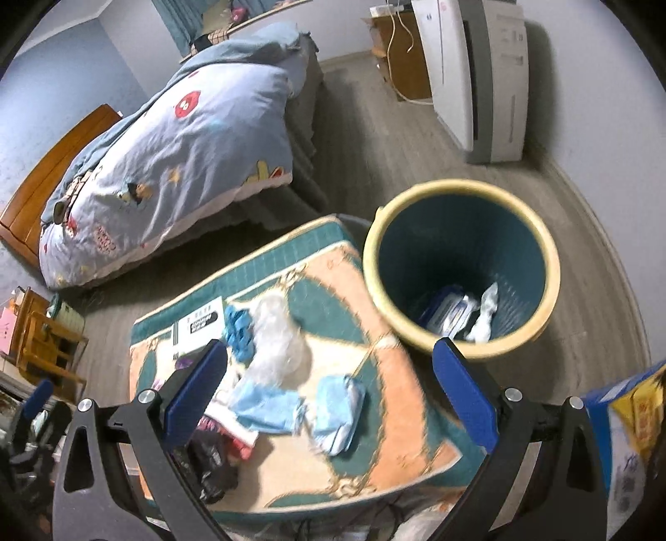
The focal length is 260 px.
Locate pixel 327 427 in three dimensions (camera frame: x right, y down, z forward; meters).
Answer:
(-0.002, 0.157, 0.227)

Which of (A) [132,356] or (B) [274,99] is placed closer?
(B) [274,99]

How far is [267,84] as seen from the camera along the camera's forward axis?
14.26 inches

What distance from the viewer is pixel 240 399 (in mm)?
257

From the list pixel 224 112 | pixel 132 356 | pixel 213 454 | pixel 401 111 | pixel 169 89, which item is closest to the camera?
pixel 213 454

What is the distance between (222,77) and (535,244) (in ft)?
2.082

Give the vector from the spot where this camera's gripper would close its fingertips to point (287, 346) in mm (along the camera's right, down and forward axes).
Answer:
(-50, 48, 153)

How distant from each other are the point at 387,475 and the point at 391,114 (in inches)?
50.86

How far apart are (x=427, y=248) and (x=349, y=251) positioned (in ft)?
0.526

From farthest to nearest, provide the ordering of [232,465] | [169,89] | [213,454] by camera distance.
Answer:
[169,89] → [232,465] → [213,454]

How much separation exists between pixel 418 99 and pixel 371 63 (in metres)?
1.207

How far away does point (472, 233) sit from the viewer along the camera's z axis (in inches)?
15.15

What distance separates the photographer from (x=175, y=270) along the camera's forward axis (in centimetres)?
88.6

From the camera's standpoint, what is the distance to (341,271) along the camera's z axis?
352 mm

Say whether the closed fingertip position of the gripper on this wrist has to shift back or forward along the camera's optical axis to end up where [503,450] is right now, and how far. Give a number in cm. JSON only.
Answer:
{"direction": "back", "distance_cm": 8.8}

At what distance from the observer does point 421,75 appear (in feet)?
3.006

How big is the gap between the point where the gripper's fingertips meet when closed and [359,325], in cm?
17.8

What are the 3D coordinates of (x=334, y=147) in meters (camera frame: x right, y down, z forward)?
(0.018, -0.525, 0.982)

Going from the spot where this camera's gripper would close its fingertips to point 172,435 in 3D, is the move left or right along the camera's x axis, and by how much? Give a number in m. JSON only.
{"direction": "left", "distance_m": 0.049}

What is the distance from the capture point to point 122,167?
0.492m

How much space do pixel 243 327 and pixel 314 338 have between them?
0.094m

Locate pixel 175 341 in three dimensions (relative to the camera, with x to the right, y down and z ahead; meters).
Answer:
(-0.263, 0.116, 0.369)

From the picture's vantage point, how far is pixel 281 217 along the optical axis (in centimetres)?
59.6

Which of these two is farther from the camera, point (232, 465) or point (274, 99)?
point (274, 99)

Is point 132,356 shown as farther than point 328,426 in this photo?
Yes

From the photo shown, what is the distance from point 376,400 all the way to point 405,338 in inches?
2.98

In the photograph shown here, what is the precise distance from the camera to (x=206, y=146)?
0.399 m
